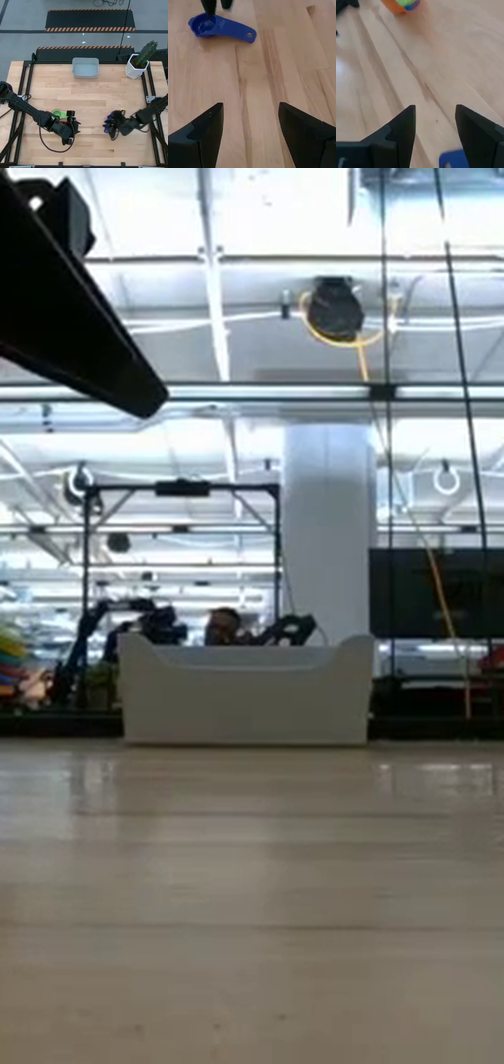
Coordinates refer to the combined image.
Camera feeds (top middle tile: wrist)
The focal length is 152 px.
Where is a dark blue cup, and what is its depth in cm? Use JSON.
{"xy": [219, 28], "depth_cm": 26.7}
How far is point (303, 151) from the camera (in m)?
0.075
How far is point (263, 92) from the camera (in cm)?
22.5
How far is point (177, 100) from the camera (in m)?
0.252
